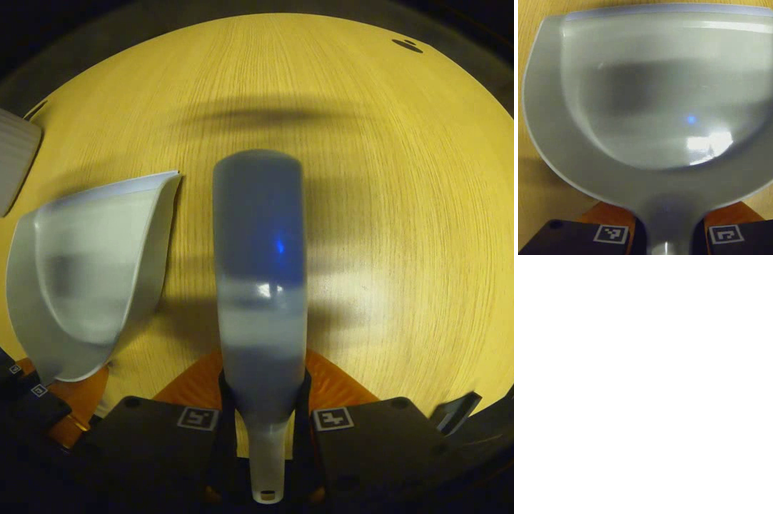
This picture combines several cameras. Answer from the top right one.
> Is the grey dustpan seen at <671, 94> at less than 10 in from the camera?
yes
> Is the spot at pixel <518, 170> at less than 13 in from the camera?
yes
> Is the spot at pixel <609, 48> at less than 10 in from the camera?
yes
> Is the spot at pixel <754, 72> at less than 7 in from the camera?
yes
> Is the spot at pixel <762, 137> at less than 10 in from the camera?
yes
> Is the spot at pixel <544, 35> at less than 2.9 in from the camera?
no
